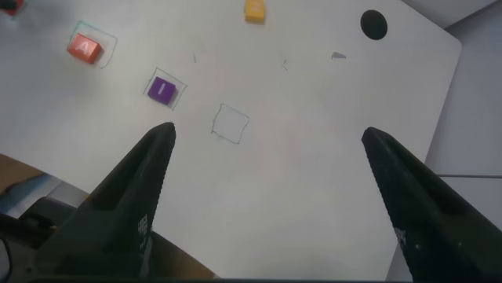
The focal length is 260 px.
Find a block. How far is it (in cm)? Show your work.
Pixel: (84, 48)
Endpoints: (79, 58), (89, 38)
Span in the image = √((89 - 79)² + (58 - 38)²) = 22 px
Physical span ≈ 3.2 cm
Distance from the camera = focal length · physical span / span in the image = 260 · 3.2 / 22 = 37.8 cm
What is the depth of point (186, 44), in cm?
39.4
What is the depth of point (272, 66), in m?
0.424
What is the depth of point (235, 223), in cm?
39.1
